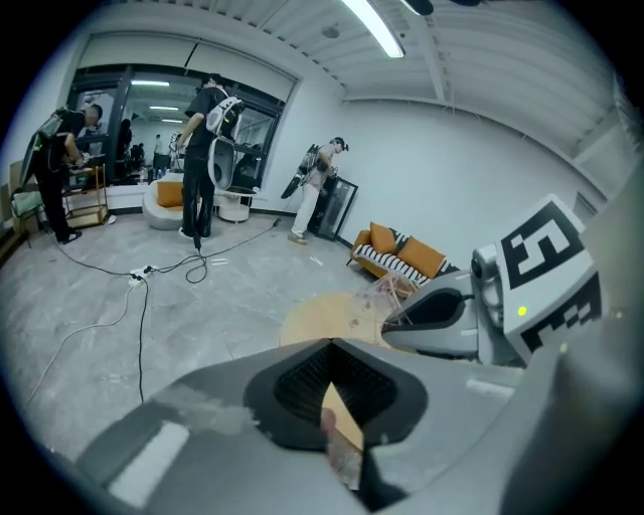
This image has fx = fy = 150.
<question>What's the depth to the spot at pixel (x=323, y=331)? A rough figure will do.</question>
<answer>about 45 cm</answer>
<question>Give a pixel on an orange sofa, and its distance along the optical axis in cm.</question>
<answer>(x=397, y=252), 183 cm</answer>
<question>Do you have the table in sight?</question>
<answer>yes</answer>
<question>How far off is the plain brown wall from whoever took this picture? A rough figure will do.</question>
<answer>not visible</answer>
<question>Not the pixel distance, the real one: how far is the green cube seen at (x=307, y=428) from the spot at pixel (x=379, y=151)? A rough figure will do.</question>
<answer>green cube not visible</answer>
